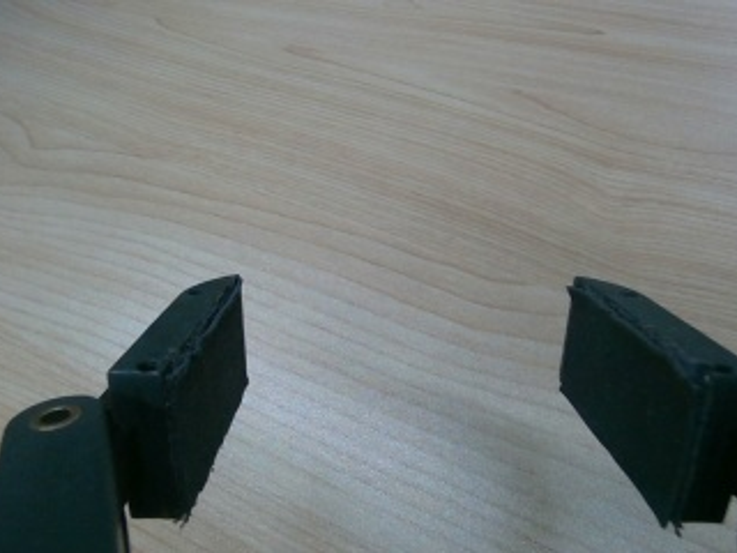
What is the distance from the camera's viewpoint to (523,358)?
145mm

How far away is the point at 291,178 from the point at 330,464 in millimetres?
111

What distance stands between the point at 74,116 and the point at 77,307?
0.380ft

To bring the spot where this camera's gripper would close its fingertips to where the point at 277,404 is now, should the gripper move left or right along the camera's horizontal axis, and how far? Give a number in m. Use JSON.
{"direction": "left", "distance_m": 0.033}

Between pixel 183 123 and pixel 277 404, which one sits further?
pixel 183 123

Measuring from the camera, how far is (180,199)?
195mm

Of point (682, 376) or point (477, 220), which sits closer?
point (682, 376)

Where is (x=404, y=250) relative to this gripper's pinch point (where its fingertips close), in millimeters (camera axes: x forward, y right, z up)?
(59, 5, 15)

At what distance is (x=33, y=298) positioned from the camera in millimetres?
173

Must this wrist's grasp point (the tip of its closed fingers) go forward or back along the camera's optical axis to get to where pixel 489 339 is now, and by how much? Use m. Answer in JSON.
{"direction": "forward", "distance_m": 0.037}

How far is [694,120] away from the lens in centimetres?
19.6

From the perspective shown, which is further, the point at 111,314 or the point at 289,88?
the point at 289,88

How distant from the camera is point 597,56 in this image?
0.23m

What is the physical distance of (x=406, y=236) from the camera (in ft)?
0.57

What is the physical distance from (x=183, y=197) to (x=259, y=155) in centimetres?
3.5

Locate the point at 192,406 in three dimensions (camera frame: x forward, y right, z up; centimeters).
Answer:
(7.1, -2.5, -1.9)

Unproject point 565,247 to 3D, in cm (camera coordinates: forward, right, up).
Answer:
(16.6, 6.5, 1.0)

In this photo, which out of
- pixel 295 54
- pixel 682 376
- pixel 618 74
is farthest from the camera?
pixel 295 54

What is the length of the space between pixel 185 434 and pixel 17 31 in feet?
1.09

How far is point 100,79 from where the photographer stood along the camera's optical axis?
25.1 centimetres

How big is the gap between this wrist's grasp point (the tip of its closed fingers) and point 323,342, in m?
0.05

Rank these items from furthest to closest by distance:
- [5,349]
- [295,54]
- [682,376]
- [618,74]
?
[295,54], [618,74], [5,349], [682,376]

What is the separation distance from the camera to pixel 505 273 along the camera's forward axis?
0.533ft

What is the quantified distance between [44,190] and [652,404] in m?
0.23

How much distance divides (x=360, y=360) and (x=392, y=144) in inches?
3.78

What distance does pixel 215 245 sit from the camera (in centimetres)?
18.0

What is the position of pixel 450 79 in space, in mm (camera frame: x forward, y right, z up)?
(224, 37, 88)
